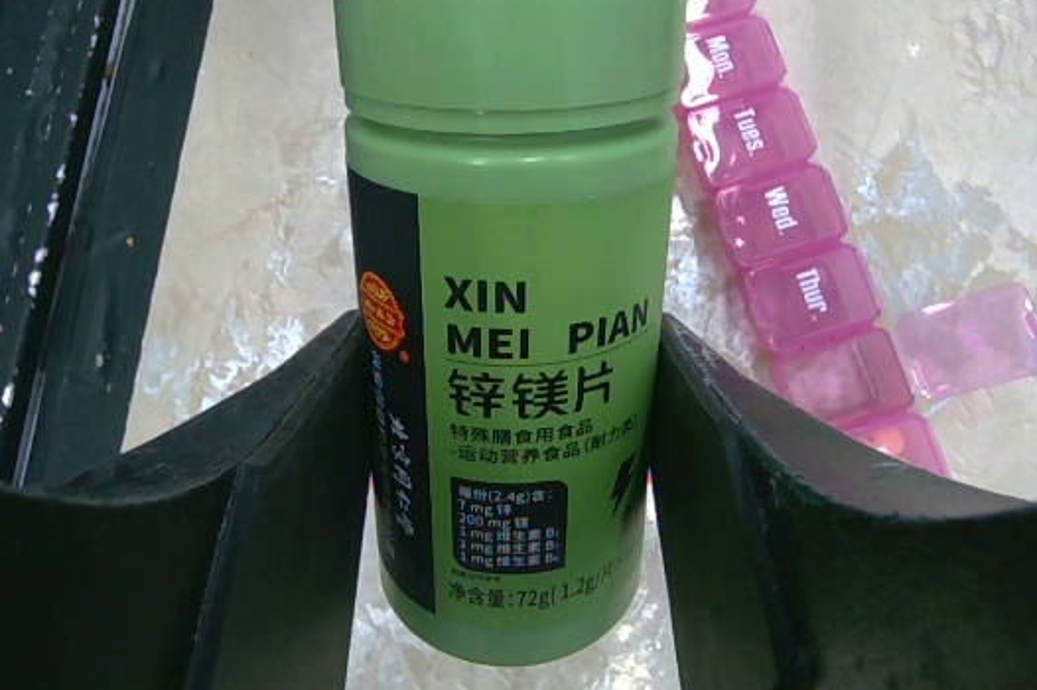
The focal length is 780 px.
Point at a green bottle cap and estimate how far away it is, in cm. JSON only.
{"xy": [450, 46], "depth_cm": 9.1}
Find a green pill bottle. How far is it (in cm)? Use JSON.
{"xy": [511, 87], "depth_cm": 9.2}
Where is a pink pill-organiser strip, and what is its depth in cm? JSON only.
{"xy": [809, 292], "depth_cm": 24.8}
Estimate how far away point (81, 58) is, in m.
0.293
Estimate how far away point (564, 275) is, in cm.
10.2
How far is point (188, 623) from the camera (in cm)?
6.4
